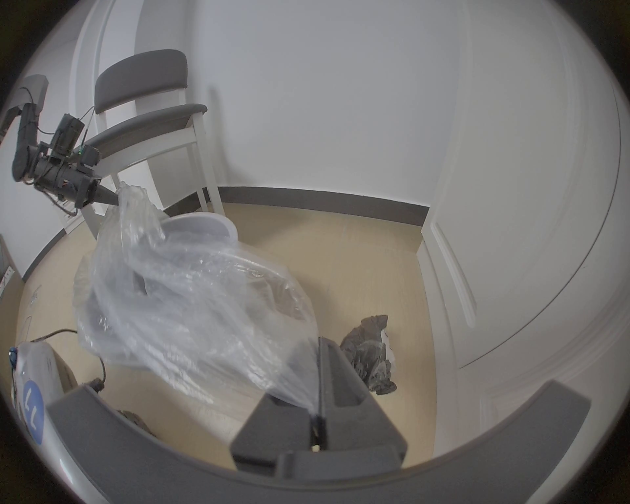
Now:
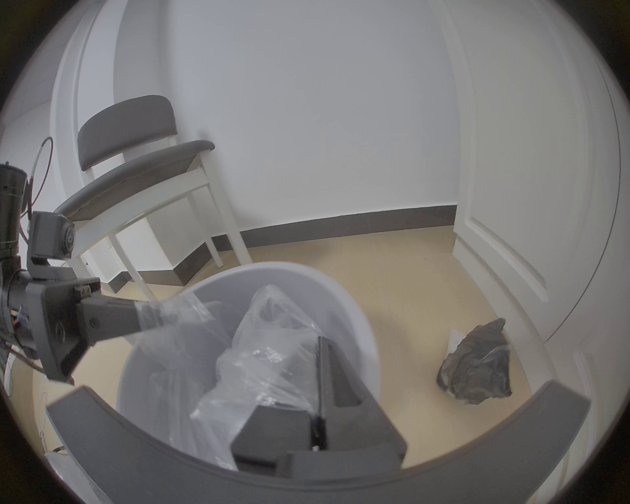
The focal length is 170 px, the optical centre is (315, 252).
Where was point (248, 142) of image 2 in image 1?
[251, 105]
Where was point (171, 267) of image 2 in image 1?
[162, 208]
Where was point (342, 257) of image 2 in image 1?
[311, 229]
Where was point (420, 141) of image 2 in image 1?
[417, 137]
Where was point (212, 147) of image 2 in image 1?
[204, 110]
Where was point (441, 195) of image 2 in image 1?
[426, 196]
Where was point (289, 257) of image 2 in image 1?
[266, 218]
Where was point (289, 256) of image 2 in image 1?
[266, 218]
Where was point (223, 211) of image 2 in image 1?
[205, 167]
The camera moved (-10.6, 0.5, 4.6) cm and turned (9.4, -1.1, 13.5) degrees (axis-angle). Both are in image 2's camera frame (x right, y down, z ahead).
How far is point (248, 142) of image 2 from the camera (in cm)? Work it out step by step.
In image 1: (251, 105)
Lens distortion: too large to triangulate
Estimated depth ≈ 56.2 cm
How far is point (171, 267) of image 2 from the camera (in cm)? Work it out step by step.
In image 1: (162, 208)
Lens distortion: too large to triangulate
Estimated depth ≈ 59.8 cm
